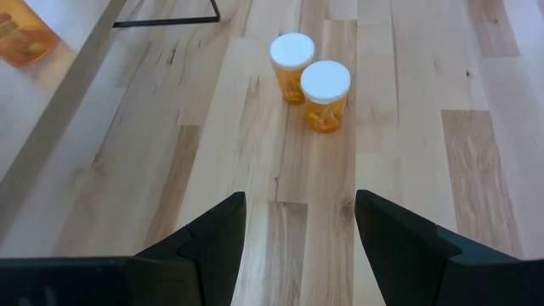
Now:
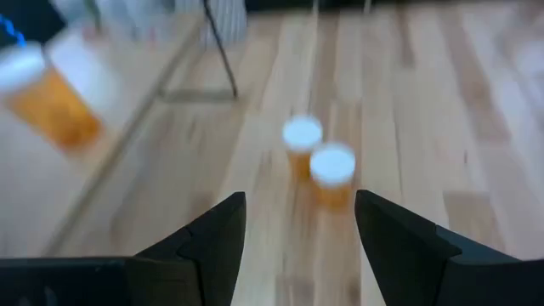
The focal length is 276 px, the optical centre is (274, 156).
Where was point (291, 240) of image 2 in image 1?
[283, 165]
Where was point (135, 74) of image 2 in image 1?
out of view
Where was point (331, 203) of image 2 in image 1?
[325, 126]
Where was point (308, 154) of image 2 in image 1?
[299, 71]
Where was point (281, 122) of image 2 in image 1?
[269, 43]
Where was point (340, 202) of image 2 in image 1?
[334, 122]
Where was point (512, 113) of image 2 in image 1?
[522, 26]
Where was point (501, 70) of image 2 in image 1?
out of view
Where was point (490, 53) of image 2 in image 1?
out of view
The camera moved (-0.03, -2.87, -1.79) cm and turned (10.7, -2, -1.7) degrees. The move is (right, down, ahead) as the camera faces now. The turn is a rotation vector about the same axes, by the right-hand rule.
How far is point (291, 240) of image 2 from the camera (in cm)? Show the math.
Match in image 1: (283, 165)
Lens distortion: small
Without the rotation = (283, 165) rotated by (-10.7, 2, 1.7) degrees = (292, 218)
Disparity in y = 218 - 240 = -22 px
Pixels from centre = 218 - 156 = 62 px
Depth = (focal length × move down - pixels from centre × move ahead) / disparity = (276 × (-2.87) - 62 × (-1.79)) / (-22) = (-792.12 - (-110.98)) / (-22) = -681.14 / (-22) = 31.0 cm
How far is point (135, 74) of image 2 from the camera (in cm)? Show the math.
Match in image 1: out of view, so can't triangulate
Estimated depth ≈ 28.0 cm
